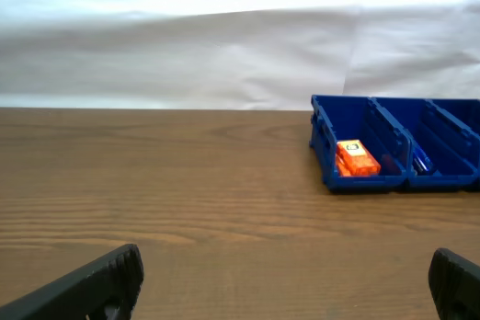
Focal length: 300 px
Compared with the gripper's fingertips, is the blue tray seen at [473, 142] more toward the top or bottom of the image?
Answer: top
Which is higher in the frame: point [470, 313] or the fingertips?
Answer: the fingertips
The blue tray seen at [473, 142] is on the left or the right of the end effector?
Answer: right
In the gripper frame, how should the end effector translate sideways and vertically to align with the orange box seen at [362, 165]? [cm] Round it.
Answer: 9 centimetres to the right, 11 centimetres down
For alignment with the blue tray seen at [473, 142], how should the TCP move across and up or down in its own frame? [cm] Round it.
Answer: 24 centimetres to the right, 8 centimetres down
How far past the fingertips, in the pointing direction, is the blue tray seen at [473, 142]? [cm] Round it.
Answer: 30 centimetres
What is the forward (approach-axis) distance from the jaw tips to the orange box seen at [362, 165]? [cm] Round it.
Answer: 27 centimetres
